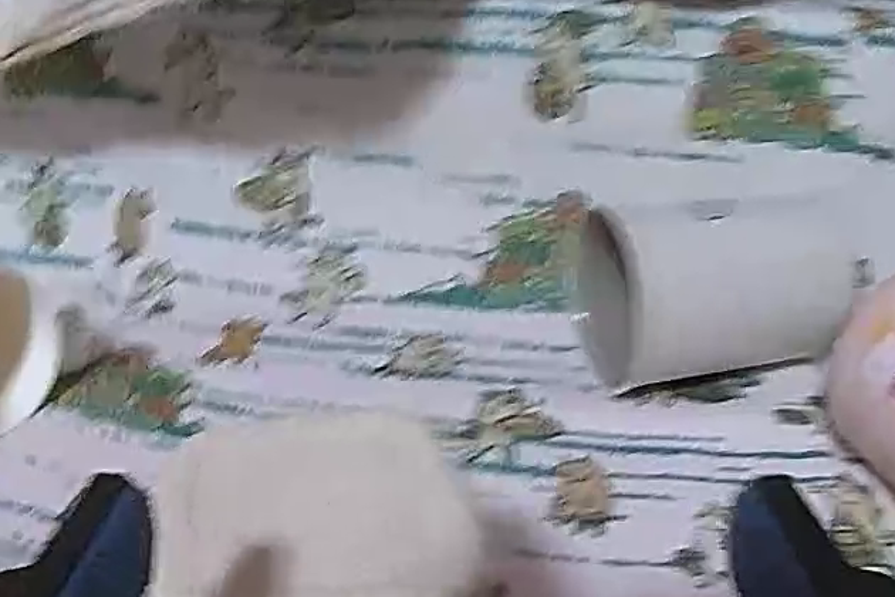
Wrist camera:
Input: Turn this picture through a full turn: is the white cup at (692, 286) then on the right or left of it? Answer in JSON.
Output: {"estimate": "right"}
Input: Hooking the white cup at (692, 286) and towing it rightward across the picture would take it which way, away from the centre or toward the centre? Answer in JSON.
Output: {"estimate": "away from the centre"}
